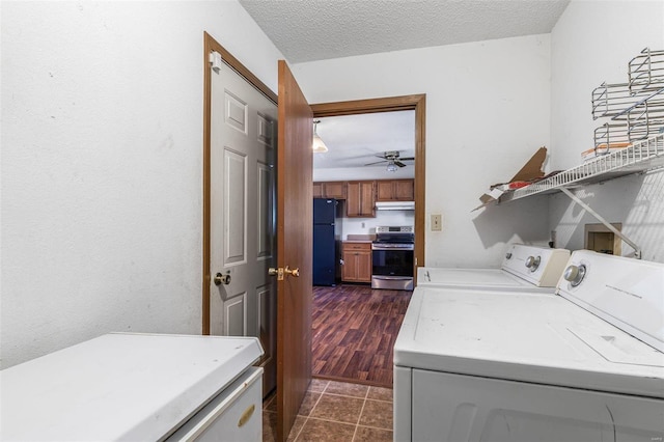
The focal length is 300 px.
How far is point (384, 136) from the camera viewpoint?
3.93m

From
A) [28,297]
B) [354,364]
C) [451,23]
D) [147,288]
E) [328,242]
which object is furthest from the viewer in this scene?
[328,242]

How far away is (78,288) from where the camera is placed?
2.73 feet

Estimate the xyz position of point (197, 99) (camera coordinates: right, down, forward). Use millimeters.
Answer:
(-584, -530, 1307)

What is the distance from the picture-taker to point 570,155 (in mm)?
1587

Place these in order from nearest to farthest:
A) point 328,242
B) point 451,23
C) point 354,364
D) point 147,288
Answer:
point 147,288, point 451,23, point 354,364, point 328,242

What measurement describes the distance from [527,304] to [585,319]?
17 centimetres

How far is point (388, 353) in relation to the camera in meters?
2.73

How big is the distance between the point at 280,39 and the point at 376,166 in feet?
13.5

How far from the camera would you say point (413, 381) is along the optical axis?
0.68 m

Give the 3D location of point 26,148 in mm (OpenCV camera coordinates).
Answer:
(-735, -173, 723)

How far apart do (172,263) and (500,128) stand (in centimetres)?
200

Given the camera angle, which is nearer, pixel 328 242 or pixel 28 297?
pixel 28 297

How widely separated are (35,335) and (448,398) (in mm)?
987

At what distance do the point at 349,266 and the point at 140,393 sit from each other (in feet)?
17.6

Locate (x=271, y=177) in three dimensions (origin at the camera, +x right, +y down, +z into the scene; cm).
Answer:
(-41, -29, 204)

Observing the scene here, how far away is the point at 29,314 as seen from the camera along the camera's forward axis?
724mm

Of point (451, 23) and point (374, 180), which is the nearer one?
point (451, 23)

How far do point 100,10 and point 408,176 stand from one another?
5.49 m

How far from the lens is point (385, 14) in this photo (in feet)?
5.50

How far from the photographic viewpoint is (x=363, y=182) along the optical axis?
6023 mm

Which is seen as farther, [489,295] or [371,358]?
[371,358]

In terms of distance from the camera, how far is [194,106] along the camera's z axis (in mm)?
1290
